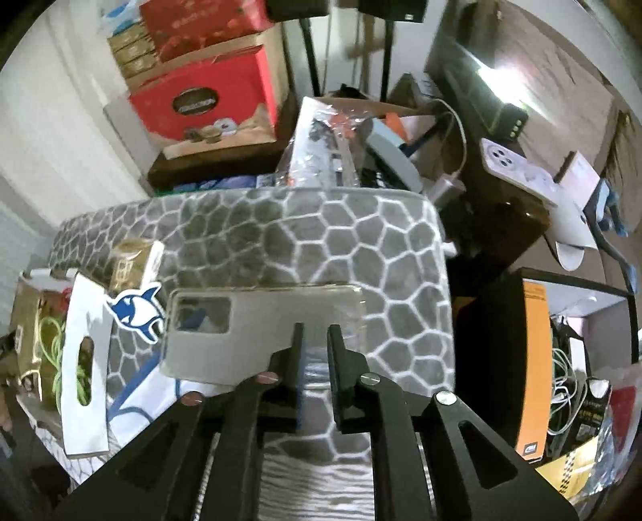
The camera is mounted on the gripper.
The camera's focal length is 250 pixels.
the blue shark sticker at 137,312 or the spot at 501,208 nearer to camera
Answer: The blue shark sticker is nearer.
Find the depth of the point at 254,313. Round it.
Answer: Maybe 19 cm.
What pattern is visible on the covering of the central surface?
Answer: It has a grey pattern of irregular, rounded cells separated by pale lines.
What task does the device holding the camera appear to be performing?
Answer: The open gripper appears to be reaching toward a translucent phone case, possibly to pick it up.
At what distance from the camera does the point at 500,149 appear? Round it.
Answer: That's 28 cm.
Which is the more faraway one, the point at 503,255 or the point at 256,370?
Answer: My answer is the point at 503,255.
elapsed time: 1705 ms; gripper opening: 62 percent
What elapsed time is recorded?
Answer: 1705 ms.
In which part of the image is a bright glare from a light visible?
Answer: The upper right.
